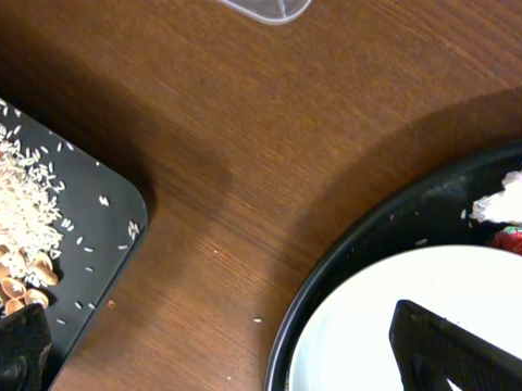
Along the line the hand is pointing, how far ahead of the fingertips does the white plate seen at 486,288 lie?
9.9 centimeters
How much more forward travel do the fingers need to be level with the tray seen at 419,216?
11.8 centimeters
Does the tray seen at 419,216 lie on the left-hand or right-hand side of the gripper?
right
